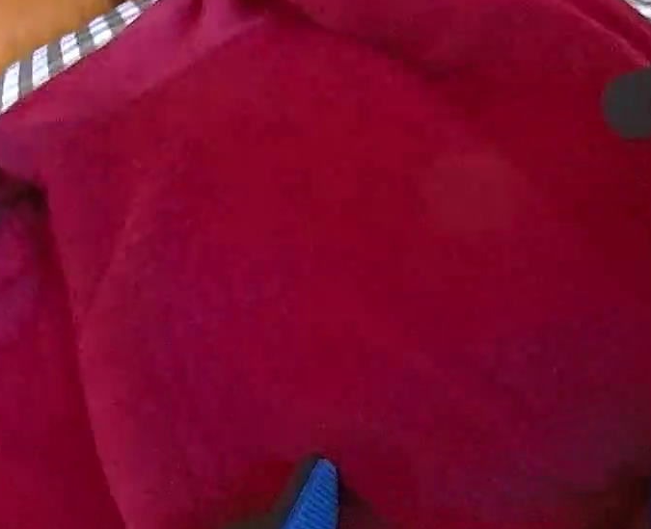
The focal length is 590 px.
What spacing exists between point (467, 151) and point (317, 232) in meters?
0.059

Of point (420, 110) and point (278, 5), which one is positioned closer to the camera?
point (420, 110)

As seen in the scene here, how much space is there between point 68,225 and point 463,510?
6.97 inches

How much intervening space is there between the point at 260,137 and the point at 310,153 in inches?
1.00

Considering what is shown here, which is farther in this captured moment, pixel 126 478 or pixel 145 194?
pixel 145 194

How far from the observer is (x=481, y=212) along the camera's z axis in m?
0.176

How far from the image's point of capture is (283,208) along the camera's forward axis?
0.195m

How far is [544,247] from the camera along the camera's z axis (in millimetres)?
162

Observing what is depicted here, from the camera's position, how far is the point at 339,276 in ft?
0.559

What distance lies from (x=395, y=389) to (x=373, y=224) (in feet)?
0.196

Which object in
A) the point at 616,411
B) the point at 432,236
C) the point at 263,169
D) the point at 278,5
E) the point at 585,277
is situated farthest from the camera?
the point at 278,5

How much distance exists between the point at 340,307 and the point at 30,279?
0.460ft

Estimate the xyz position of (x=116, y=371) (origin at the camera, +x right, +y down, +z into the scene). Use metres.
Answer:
(-0.061, 0.028, 0.160)

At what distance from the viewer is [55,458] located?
6.29 inches

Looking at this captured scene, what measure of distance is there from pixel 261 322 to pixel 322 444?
0.137 ft

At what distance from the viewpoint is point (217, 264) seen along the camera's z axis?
0.182 metres

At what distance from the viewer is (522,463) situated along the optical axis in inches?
4.79

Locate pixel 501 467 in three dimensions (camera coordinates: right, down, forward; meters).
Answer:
(0.038, 0.045, 0.122)

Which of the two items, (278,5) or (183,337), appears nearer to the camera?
(183,337)

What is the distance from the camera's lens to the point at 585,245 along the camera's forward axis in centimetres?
16.0

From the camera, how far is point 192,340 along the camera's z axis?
16.2 cm

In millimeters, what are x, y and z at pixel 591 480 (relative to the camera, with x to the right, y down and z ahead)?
(58, 48, 116)

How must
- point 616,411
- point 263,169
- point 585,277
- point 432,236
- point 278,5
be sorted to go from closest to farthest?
1. point 616,411
2. point 585,277
3. point 432,236
4. point 263,169
5. point 278,5
